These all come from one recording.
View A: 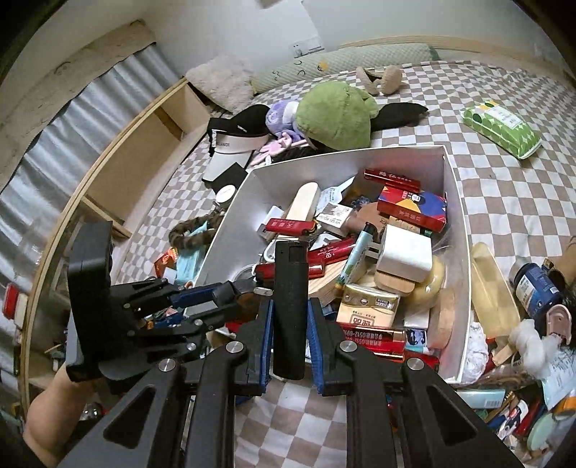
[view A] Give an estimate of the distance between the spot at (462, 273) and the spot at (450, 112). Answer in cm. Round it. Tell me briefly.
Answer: The distance is about 49cm.
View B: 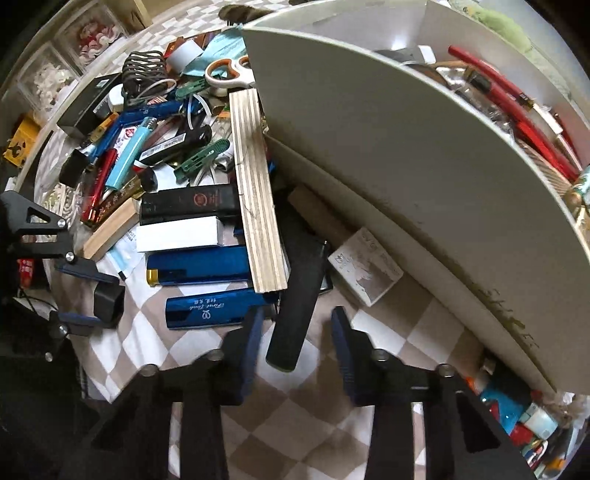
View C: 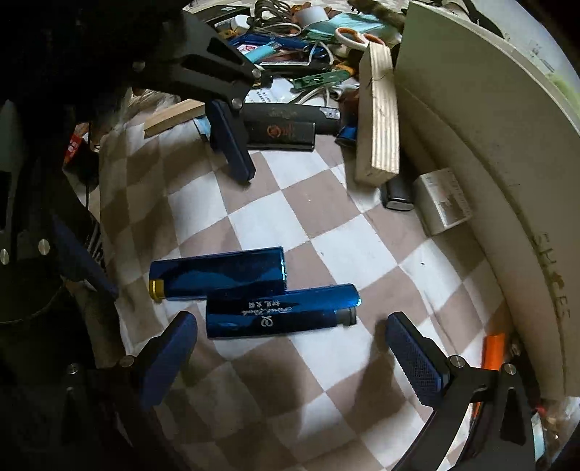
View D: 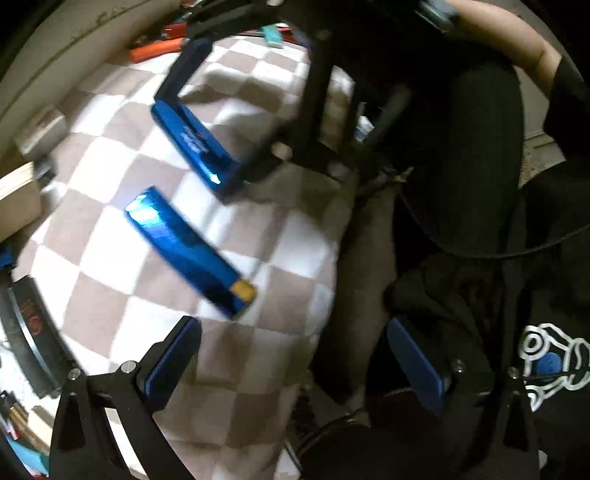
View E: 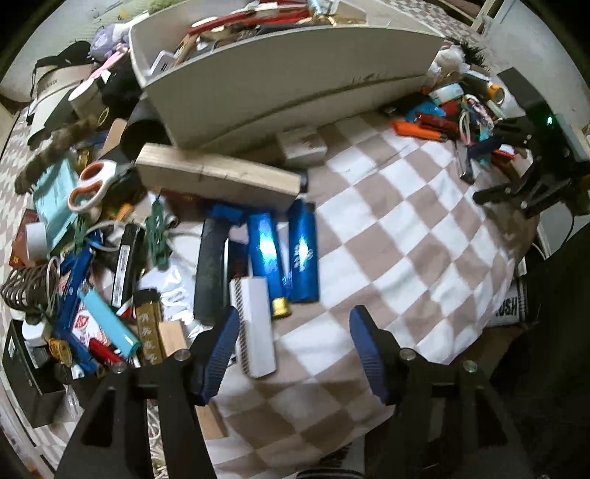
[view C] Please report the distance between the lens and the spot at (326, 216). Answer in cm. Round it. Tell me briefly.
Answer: 13cm, roughly.
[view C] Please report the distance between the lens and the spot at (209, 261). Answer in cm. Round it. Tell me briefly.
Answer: The spot at (209, 261) sits about 12cm away.
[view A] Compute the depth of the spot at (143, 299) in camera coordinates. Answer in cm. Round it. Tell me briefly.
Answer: The camera is 18cm from the spot at (143, 299).
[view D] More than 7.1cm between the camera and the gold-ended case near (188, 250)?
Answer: yes
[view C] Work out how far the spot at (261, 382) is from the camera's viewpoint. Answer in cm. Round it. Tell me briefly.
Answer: The depth is 11cm.
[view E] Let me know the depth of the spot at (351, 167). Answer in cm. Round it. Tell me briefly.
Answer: The depth is 20cm.
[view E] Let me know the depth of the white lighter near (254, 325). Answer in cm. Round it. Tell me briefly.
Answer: The camera is 15cm from the white lighter near (254, 325).
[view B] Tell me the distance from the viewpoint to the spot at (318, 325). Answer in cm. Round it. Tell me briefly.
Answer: I'd say 14cm.
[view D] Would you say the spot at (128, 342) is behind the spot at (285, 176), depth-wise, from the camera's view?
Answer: no
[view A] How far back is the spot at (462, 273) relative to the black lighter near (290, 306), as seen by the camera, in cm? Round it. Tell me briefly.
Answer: The spot at (462, 273) sits 4cm further back.
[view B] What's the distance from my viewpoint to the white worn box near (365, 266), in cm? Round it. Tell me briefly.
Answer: The camera is 13cm from the white worn box near (365, 266).
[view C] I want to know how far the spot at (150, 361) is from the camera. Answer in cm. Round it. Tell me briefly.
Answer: 6cm from the camera.
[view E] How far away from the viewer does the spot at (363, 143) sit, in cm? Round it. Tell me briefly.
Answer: About 21cm.
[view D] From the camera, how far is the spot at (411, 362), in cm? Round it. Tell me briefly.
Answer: Maybe 8cm.
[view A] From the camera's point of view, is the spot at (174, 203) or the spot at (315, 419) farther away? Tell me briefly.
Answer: The spot at (174, 203) is deeper.
